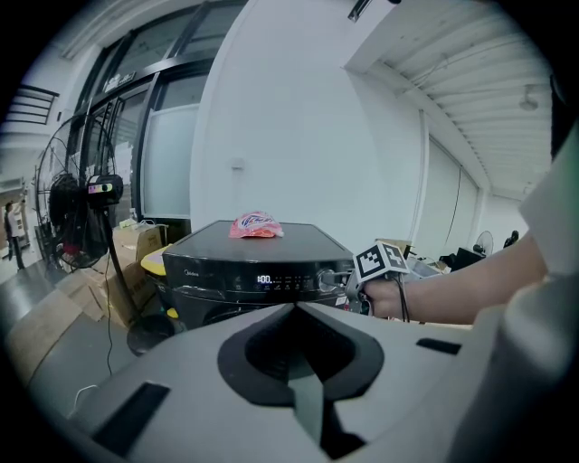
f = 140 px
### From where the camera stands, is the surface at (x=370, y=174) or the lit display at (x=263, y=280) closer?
The lit display at (x=263, y=280)

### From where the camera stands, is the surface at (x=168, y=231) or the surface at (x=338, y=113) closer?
The surface at (x=338, y=113)

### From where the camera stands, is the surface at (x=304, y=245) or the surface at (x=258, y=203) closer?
The surface at (x=304, y=245)

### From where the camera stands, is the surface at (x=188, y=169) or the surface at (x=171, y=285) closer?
The surface at (x=171, y=285)

